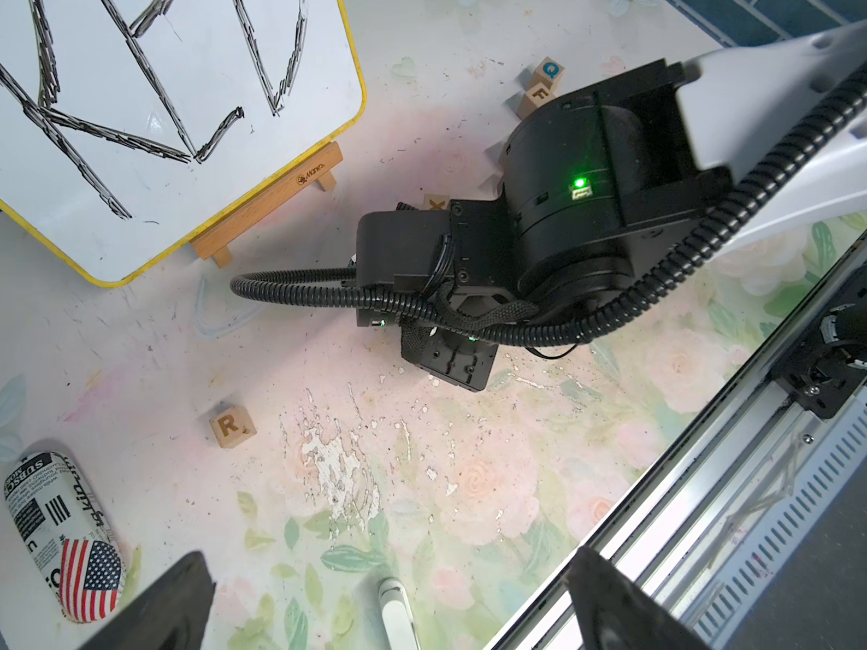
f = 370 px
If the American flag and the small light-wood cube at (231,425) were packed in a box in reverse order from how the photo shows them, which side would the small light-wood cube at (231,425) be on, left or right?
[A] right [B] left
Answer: B
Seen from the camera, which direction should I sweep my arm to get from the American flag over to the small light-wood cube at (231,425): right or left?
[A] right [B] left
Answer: A
